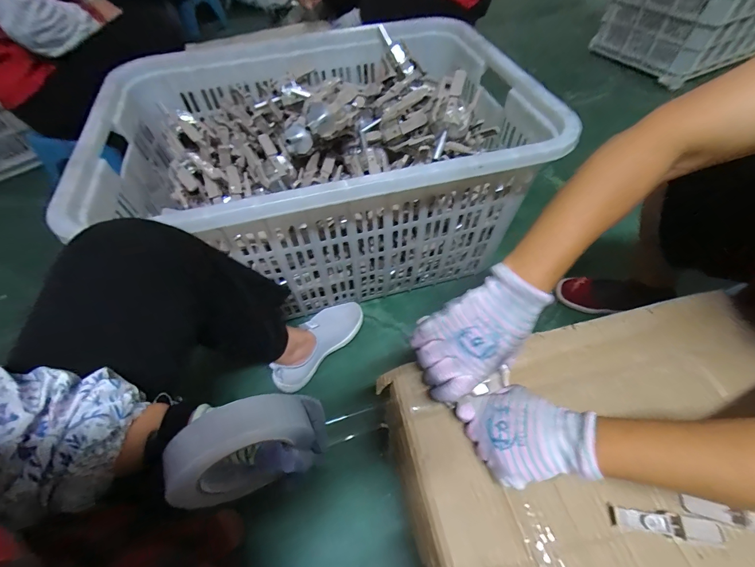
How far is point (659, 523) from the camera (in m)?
0.320
